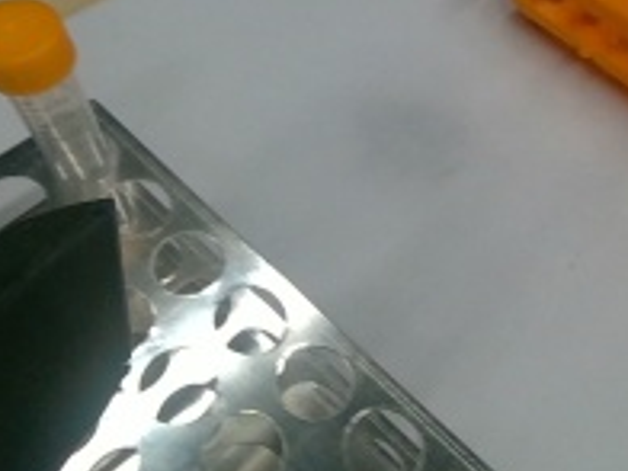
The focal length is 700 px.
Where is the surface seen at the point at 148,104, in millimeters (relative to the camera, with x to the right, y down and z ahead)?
(-71, -58, 309)

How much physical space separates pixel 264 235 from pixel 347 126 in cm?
6.5

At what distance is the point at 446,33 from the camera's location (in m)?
0.338

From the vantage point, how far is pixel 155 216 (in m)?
0.198

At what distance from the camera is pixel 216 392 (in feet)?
0.575

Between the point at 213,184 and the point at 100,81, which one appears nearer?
the point at 213,184

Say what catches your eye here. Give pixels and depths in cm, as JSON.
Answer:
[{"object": "tube", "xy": [49, 107], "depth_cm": 17.0}]

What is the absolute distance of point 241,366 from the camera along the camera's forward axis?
0.587 feet

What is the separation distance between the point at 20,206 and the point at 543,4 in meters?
0.251

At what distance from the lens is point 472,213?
28.8 cm

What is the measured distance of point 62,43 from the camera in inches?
6.33

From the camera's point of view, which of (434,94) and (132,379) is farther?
(434,94)

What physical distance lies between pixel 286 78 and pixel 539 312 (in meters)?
0.153

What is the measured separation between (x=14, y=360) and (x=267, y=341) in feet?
0.376

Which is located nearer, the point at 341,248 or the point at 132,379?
the point at 132,379

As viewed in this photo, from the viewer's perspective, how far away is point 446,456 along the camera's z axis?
17.0 cm

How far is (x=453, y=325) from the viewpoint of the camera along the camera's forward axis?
264 millimetres

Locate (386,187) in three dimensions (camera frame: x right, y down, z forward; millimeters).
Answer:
(31, -21, 293)
